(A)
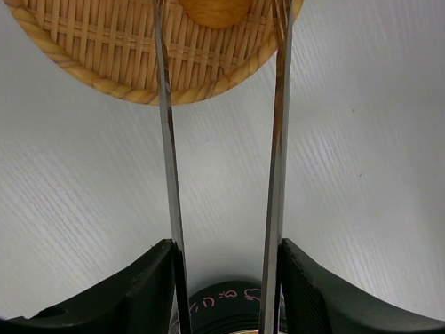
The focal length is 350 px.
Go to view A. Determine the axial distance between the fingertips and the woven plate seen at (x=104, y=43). 12.1 centimetres
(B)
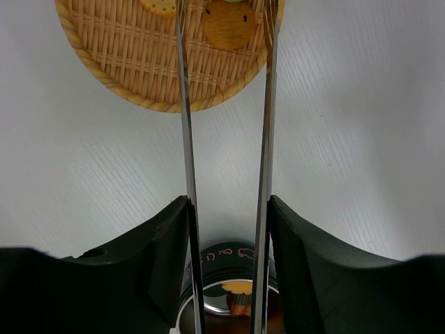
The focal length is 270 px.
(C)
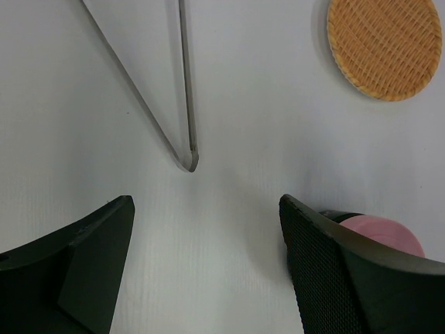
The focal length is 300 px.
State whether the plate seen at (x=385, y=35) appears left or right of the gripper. Right
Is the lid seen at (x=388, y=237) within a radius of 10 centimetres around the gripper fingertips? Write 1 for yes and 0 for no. 0
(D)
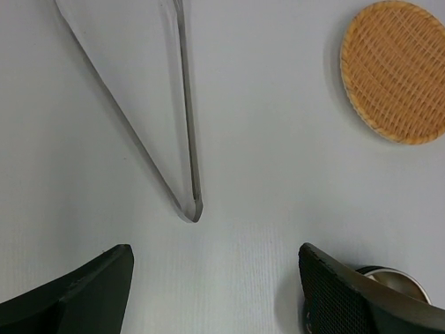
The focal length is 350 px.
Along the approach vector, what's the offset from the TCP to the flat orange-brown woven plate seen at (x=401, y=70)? 32.5 centimetres
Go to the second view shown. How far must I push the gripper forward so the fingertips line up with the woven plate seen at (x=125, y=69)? 13.0 centimetres
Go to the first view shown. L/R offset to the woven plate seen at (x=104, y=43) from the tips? 7.2 centimetres to the left
